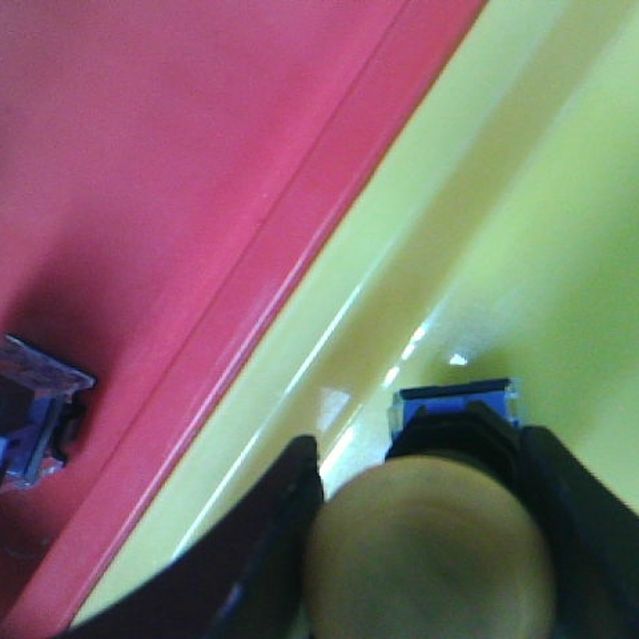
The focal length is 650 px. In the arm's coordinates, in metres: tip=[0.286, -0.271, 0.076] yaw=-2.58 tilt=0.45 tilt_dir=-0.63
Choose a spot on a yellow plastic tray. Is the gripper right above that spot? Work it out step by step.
Yellow plastic tray: pixel (599, 220)
Where the gripper would land: (430, 484)
Error right in the image ≈ 0.036 m
Error up in the image ≈ 0.055 m
Image right, in the arm's axes = (cos(yaw), sin(yaw)) = (cos(-2.58), sin(-2.58)) = (-0.846, -0.533)
Image up, in the arm's axes = (-sin(yaw), cos(yaw)) = (0.533, -0.846)
Move = error right × image right + error up × image up = 0.036 × (-0.846, -0.533) + 0.055 × (0.533, -0.846) = (-0.001, -0.066) m
Target = tip + move = (0.286, -0.271) + (-0.001, -0.066) = (0.285, -0.337) m
Distance to move = √((-0.001)² + (-0.066)²) = 0.066 m
Lined up (within 0.02 m)? 0.066 ≥ 0.02, so no
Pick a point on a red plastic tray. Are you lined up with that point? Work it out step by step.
Red plastic tray: pixel (185, 147)
Where the gripper would land: (430, 484)
Error right in the image ≈ -0.075 m
Error up in the image ≈ 0.082 m
Image right, in the arm's axes = (cos(yaw), sin(yaw)) = (cos(-2.58), sin(-2.58)) = (-0.846, -0.533)
Image up, in the arm's axes = (-sin(yaw), cos(yaw)) = (0.533, -0.846)
Move = error right × image right + error up × image up = -0.075 × (-0.846, -0.533) + 0.082 × (0.533, -0.846) = (0.107, -0.029) m
Target = tip + move = (0.286, -0.271) + (0.107, -0.029) = (0.393, -0.300) m
Distance to move = √(0.107² + (-0.029)²) = 0.111 m
Lined up (within 0.02 m)? 0.111 ≥ 0.02, so no
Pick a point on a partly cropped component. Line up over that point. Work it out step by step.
Partly cropped component: pixel (37, 412)
Where the gripper would land: (430, 484)
Error right in the image ≈ -0.106 m
Error up in the image ≈ 0.010 m
Image right, in the arm's axes = (cos(yaw), sin(yaw)) = (cos(-2.58), sin(-2.58)) = (-0.846, -0.533)
Image up, in the arm's axes = (-sin(yaw), cos(yaw)) = (0.533, -0.846)
Move = error right × image right + error up × image up = -0.106 × (-0.846, -0.533) + 0.010 × (0.533, -0.846) = (0.095, 0.048) m
Target = tip + move = (0.286, -0.271) + (0.095, 0.048) = (0.381, -0.223) m
Distance to move = √(0.095² + 0.048²) = 0.106 m
Already lined up (within 0.02 m)? 0.106 ≥ 0.02, so no
